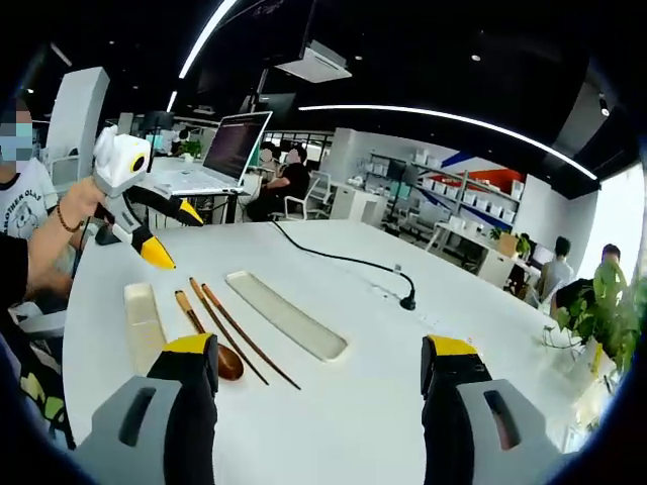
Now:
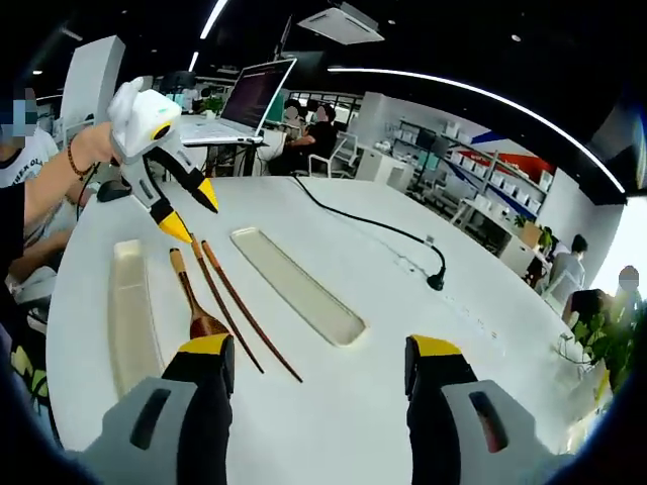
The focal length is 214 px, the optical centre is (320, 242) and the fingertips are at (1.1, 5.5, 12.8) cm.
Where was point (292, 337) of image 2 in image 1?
[287, 356]
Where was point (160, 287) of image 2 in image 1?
[172, 323]
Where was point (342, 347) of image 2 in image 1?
[329, 361]
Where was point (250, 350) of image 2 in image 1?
[254, 367]
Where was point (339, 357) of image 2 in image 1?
[327, 369]
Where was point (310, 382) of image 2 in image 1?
[306, 390]
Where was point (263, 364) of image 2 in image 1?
[267, 377]
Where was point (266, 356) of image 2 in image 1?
[268, 371]
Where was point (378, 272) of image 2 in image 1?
[354, 300]
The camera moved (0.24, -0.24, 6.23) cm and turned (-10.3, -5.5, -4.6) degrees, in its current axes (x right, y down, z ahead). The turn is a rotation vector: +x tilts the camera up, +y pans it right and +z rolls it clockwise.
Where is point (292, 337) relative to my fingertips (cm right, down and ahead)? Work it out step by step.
Same point in image 1: (287, 356)
Lens distortion: too large to triangulate
Estimated depth: about 20.7 cm
Right of the camera: about -2.9 cm
Down from the camera: about 9.9 cm
From the fingertips = (right, down, depth) - fingertips = (-2.9, 9.9, 20.7) - (1.1, 5.5, 12.8) = (-4.0, 4.4, 7.9) cm
If I closed now, would that point be between the fingertips? no
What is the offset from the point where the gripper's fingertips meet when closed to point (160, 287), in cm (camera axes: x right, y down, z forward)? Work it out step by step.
Same point in image 1: (172, 323)
Lens distortion: large, but it mostly cancels out here
Without the rotation = (172, 323) rotated by (10.3, 5.5, 4.6) degrees = (202, 268)
Disparity in x = 202 - 160 = 42 px
Pixels from centre = 202 - 320 = -118 px
Depth = (focal length * move right - pixels from centre * move ahead) / disparity = (214 * 0.24 - (-118) * 6.23) / 42 = (51.36 - (-735.14)) / 42 = 786.5 / 42 = 18.7 cm
Right of the camera: about -18.0 cm
Down from the camera: about 5.0 cm
From the fingertips = (right, down, depth) - fingertips = (-18.0, 5.0, 18.7) - (1.1, 5.5, 12.8) = (-19.1, -0.5, 5.9) cm
If I closed now, would that point be between the fingertips? no
